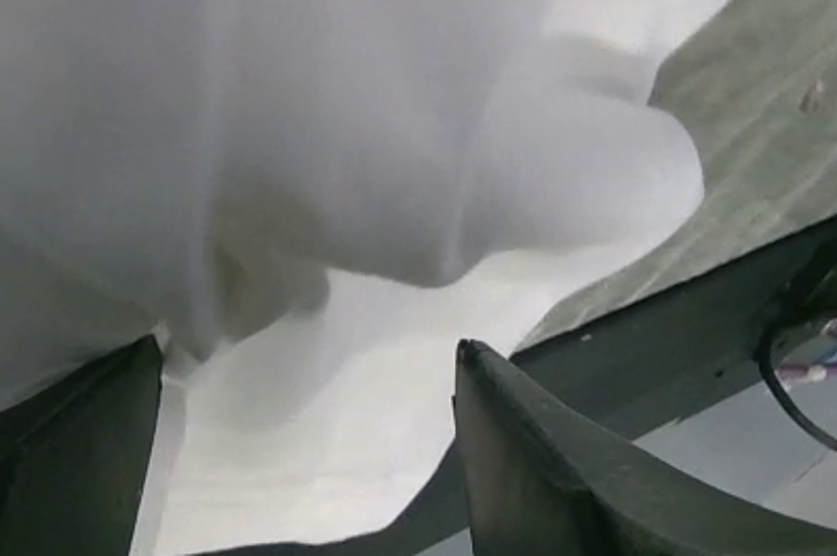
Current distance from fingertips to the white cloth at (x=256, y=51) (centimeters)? 5.7 centimetres, roughly.
